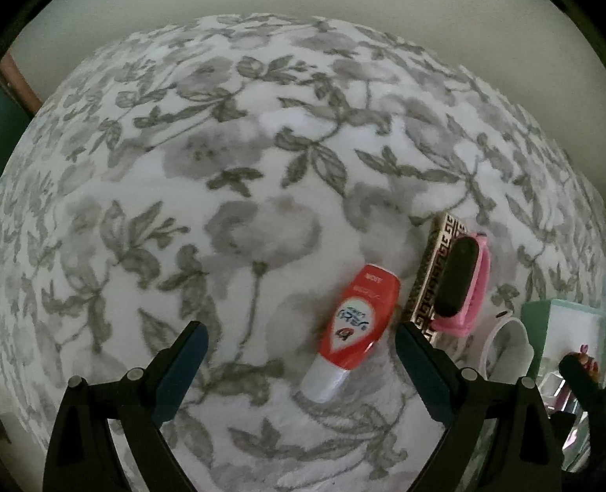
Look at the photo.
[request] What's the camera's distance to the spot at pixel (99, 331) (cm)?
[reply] About 11.6 cm
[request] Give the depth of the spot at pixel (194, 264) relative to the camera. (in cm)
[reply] About 13.3 cm
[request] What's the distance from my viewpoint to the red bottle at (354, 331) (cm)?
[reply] About 10.7 cm
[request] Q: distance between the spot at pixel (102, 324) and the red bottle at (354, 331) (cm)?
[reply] About 16.5 cm
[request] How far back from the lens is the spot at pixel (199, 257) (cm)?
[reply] About 13.4 cm
